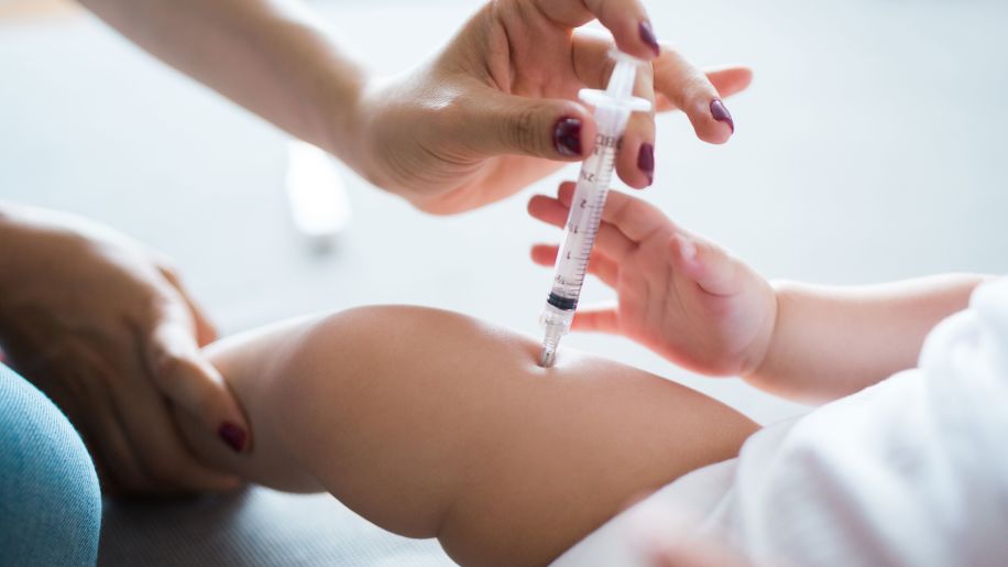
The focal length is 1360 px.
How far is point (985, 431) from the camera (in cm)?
34.1
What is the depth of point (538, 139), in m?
0.368
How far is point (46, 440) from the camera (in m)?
0.346
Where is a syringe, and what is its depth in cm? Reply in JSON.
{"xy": [590, 199], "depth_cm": 40.1}
